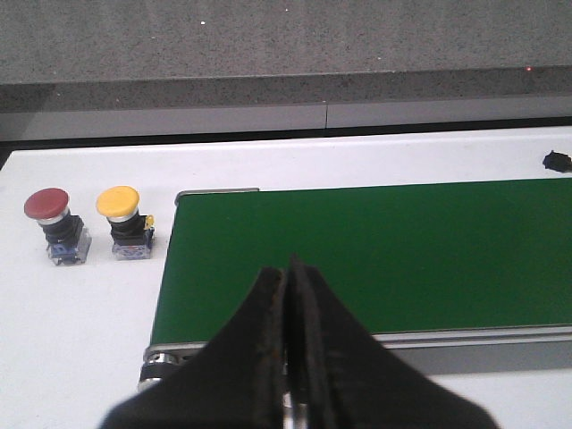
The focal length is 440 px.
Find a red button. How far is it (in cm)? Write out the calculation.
Location: (46, 203)
Opposite edges: (25, 203), (67, 203)
Apparent size = 67 − 25 = 42 px
Actual size ≈ 3.7 cm
Depth = focal length × actual size / apparent size = 440 × 3.7 / 42 = 38.8 cm
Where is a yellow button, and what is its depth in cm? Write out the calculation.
Location: (118, 201)
Opposite edges: (96, 201), (138, 201)
Apparent size = 138 − 96 = 42 px
Actual size ≈ 3.6 cm
Depth = focal length × actual size / apparent size = 440 × 3.6 / 42 = 37.7 cm
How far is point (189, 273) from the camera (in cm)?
35.3
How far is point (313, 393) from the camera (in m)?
0.06
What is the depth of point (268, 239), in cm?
37.7
